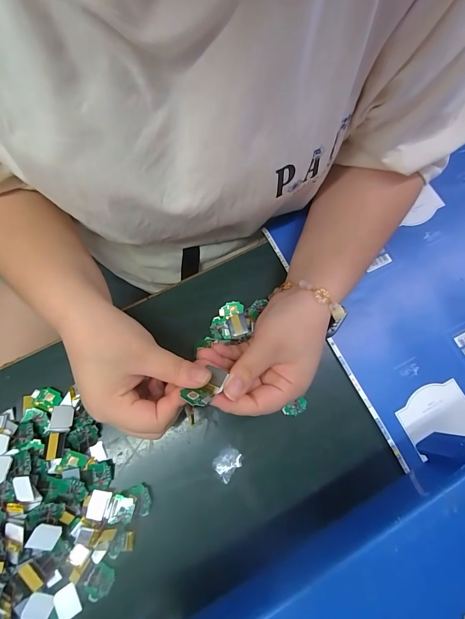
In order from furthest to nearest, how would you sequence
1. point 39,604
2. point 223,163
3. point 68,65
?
point 39,604 → point 223,163 → point 68,65

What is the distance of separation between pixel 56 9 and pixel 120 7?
0.036m

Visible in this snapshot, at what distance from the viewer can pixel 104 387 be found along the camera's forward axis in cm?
21.0

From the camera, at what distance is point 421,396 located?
1.001ft

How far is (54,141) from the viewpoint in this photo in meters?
0.198

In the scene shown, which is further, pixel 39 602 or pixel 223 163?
pixel 39 602

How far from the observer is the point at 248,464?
11.14 inches

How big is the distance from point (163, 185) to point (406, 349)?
0.952ft

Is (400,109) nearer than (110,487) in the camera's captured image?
Yes

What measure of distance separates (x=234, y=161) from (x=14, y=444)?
1.010 ft

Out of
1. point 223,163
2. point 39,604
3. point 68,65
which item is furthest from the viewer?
point 39,604

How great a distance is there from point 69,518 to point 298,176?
1.152 feet

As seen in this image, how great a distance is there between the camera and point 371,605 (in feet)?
0.676

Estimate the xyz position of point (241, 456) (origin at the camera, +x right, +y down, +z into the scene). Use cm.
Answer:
(0.8, 13.9, 28.5)

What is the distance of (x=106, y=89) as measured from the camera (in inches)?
7.35

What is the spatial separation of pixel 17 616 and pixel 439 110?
20.73 inches

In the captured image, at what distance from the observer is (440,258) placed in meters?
0.354

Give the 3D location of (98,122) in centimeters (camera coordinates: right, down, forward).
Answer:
(-8.6, -12.0, 19.3)

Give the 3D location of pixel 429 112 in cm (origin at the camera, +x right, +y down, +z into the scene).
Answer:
(15.5, -15.5, 23.7)

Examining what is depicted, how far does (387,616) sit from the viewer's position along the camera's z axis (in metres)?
0.203

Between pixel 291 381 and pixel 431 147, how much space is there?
0.244m

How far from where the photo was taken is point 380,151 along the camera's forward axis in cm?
26.7

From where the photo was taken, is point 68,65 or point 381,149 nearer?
point 68,65
